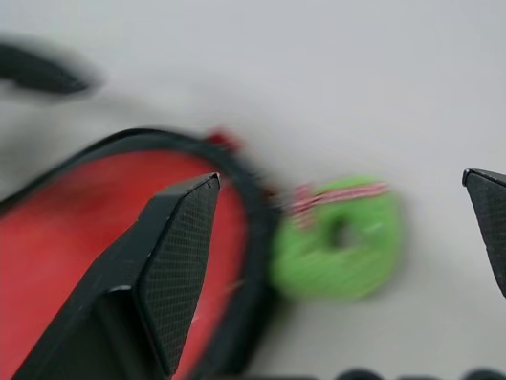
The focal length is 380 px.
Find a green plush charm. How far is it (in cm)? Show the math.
Position in the image: (311, 267)
Opposite edges: (276, 236), (400, 238)
Size in the image = √((400 − 276)² + (238 − 236)²) = 124 px
Physical size ≈ 6.5 cm
Distance from the camera = focal length × physical size ÷ size in the image = 380 × 6.5 ÷ 124 = 19.9 cm
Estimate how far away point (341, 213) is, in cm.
20.6
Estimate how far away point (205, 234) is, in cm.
9.1
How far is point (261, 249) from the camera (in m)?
0.192
